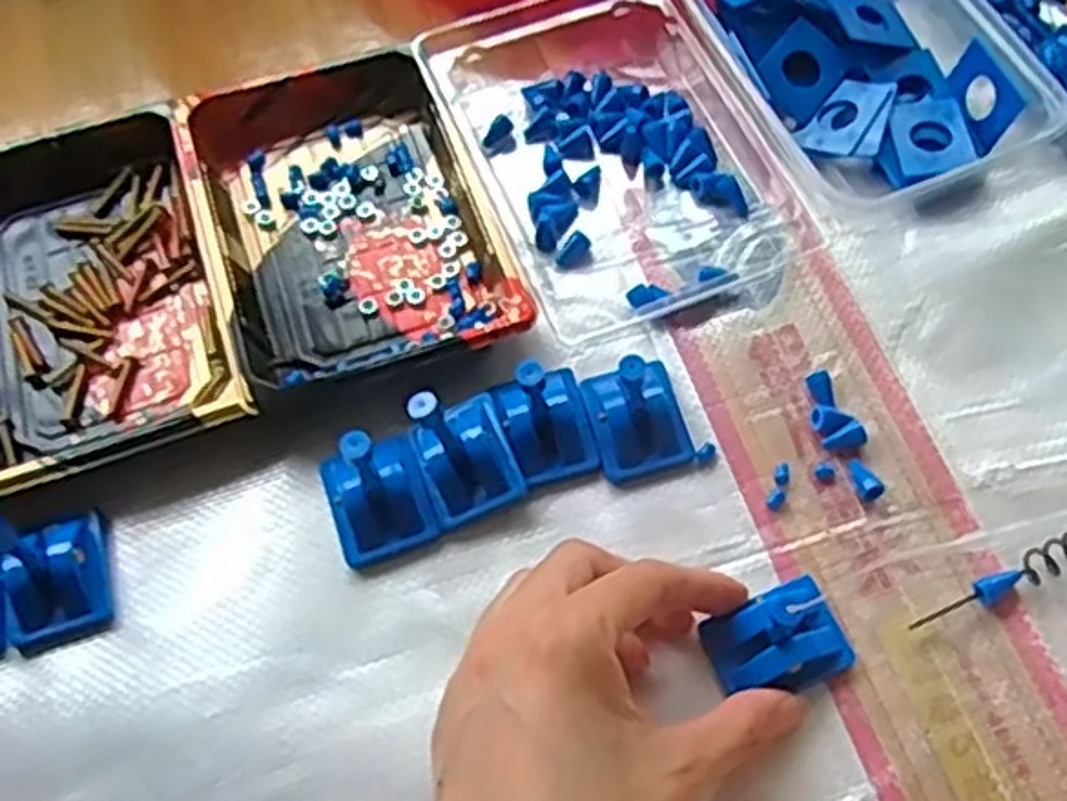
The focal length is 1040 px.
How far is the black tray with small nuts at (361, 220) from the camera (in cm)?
42.0
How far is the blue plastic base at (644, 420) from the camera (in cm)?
38.6
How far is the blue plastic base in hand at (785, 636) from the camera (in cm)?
34.6
